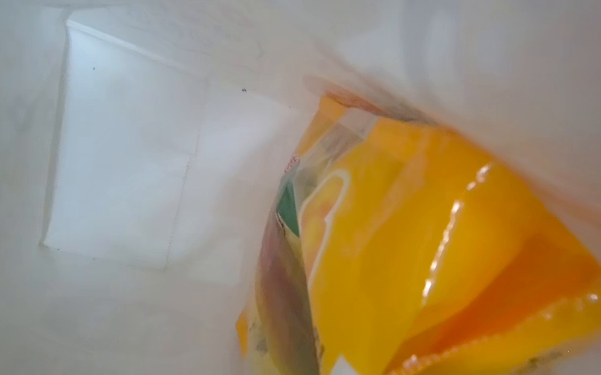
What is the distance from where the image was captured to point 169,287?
222mm

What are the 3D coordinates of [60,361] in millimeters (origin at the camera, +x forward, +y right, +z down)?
(193, -128, 90)

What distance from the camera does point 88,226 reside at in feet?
0.758

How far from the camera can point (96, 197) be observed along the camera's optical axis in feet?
0.775

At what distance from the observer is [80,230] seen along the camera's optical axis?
23.1cm

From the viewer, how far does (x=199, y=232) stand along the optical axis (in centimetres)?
23.6

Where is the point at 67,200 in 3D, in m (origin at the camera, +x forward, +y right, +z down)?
(0.235, -0.143, 0.010)

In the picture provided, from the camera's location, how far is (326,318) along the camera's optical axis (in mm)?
87

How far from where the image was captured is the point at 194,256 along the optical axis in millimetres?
230

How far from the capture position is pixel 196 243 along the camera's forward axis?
23.4cm

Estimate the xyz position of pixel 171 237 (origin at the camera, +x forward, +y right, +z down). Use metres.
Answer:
(0.233, -0.082, 0.032)

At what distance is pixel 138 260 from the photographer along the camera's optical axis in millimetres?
226
